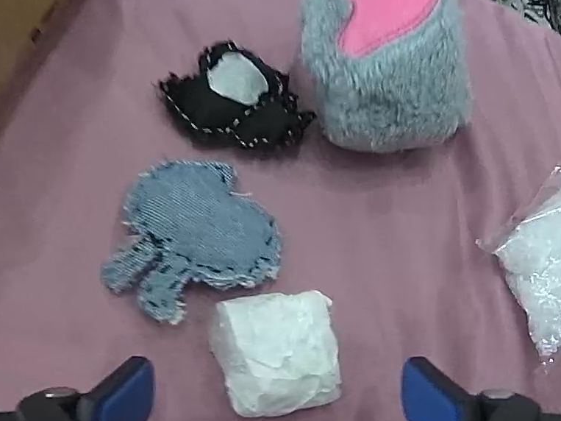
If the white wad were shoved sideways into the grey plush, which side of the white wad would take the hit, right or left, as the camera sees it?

Right

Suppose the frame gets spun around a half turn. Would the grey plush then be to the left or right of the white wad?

Left

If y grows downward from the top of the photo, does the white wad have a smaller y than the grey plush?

No

